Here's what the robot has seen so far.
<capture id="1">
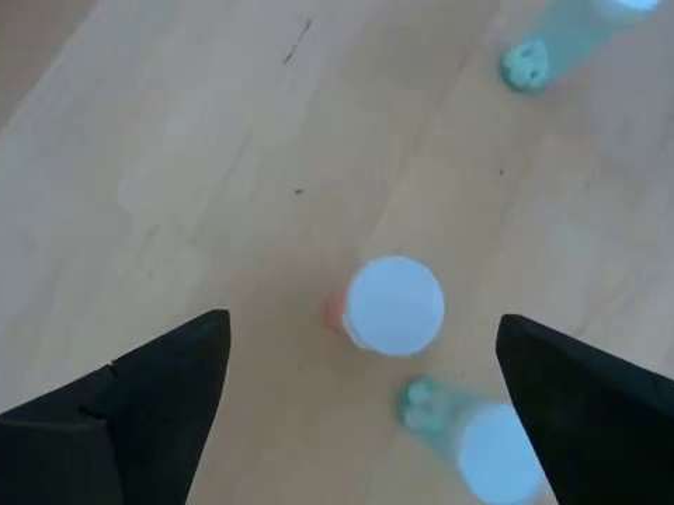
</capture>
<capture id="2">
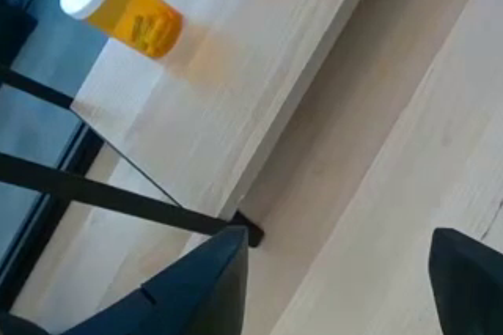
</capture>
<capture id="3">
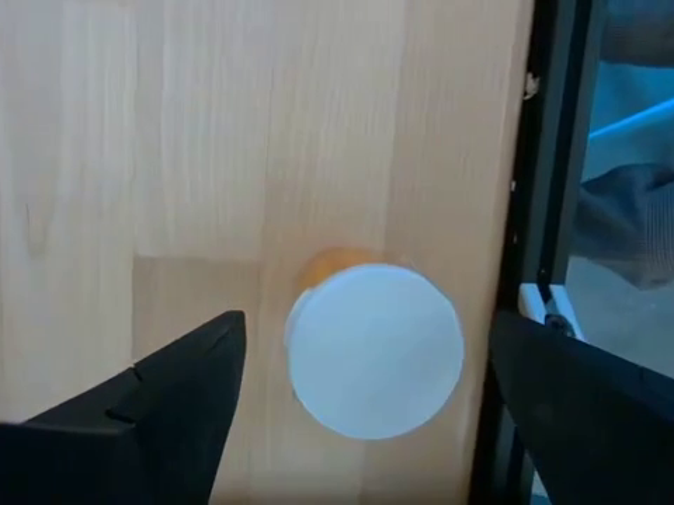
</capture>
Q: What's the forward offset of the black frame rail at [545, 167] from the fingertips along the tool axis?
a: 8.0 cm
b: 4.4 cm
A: a
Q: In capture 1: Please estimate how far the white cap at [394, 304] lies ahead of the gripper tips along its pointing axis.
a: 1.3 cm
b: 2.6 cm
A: a
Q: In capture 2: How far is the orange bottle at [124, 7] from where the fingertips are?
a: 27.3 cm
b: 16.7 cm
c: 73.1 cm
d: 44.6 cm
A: a
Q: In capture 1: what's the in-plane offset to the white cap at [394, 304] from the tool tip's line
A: Right by 0.8 cm, then up by 0.2 cm.
